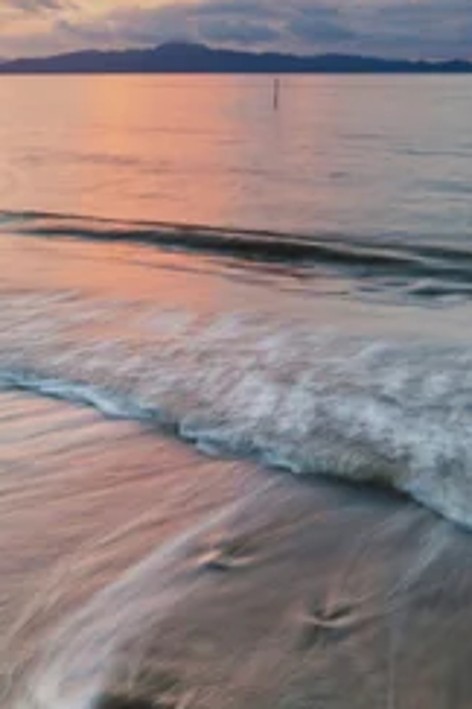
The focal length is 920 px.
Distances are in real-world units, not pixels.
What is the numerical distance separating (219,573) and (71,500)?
1.41 meters

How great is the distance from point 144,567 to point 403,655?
5.10 ft

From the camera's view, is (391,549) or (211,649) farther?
(391,549)

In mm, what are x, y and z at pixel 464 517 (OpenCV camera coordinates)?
(1427, 1022, 5647)

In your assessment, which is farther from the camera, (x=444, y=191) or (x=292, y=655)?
(x=444, y=191)

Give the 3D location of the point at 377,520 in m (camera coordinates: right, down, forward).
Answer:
(0.88, 1.04, 5.63)

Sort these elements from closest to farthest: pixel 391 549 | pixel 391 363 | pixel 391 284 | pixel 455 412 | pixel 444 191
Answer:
pixel 391 549 < pixel 455 412 < pixel 391 363 < pixel 391 284 < pixel 444 191

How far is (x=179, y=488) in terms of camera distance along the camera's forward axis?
20.1 feet

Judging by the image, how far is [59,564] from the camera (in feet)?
16.0

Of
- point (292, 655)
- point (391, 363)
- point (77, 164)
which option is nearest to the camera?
point (292, 655)

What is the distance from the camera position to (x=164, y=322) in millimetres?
11595

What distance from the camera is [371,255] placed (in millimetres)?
17306

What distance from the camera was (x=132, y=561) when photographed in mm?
4963

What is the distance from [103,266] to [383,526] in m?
11.1

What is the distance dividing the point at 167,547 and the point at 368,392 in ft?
12.3

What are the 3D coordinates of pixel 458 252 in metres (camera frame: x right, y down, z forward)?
(4.14, -1.83, 17.54)

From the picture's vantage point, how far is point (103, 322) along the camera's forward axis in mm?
11482

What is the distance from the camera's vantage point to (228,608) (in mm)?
4442

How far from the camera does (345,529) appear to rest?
5480 millimetres

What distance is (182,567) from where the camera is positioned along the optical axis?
193 inches

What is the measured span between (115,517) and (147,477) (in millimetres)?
804

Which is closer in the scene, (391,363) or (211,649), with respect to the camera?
(211,649)

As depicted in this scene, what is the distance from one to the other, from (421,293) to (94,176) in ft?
63.6
